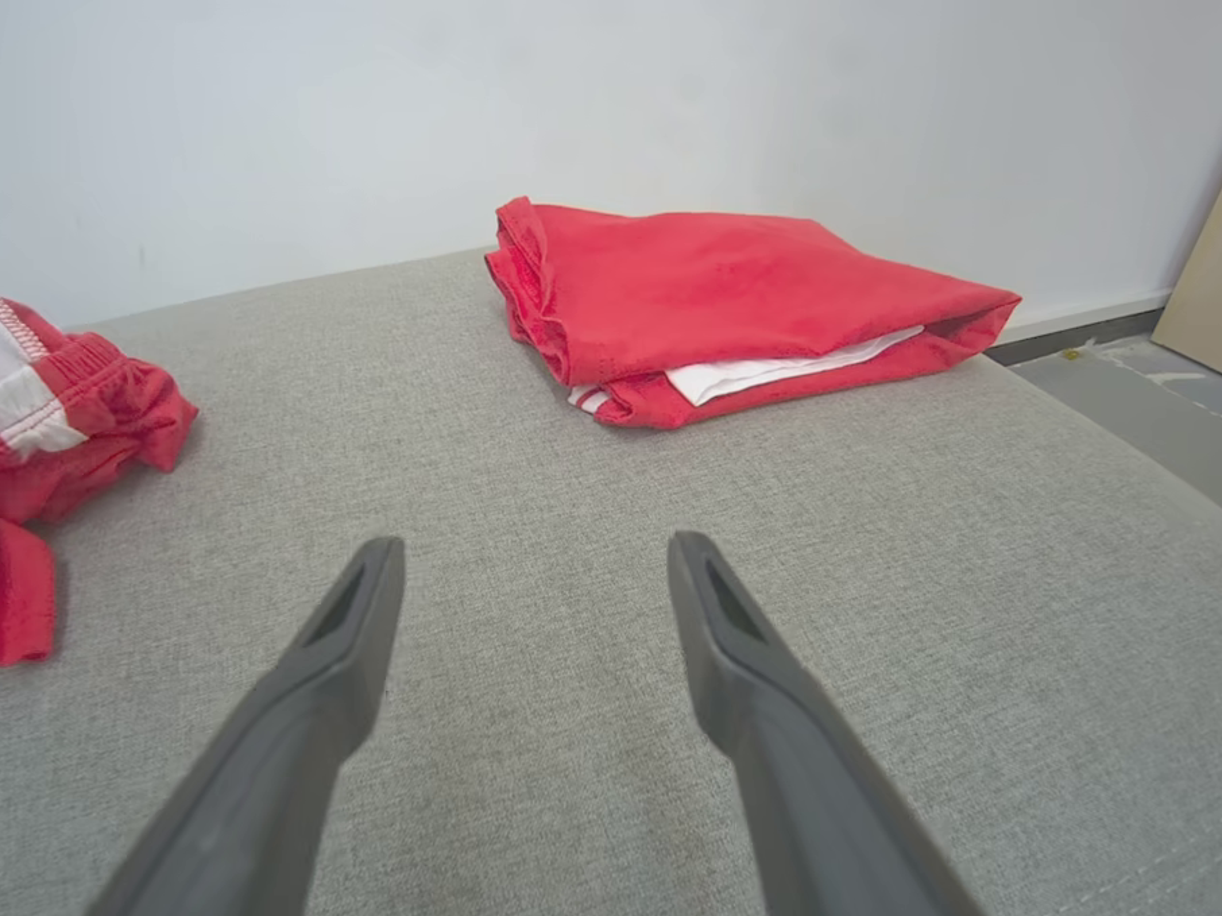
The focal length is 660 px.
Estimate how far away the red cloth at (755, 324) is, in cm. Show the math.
Physical size: about 21.9 cm
Opposite edges: (508, 307), (992, 342)
Size in the image = sqrt((992 - 508)^2 + (342 - 307)^2) = 485 px
Distance = focal length * physical size / size in the image = 660 * 21.9 / 485 = 29.8 cm
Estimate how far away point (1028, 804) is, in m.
0.16
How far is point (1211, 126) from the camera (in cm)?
76.9
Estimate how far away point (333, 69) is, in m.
0.52
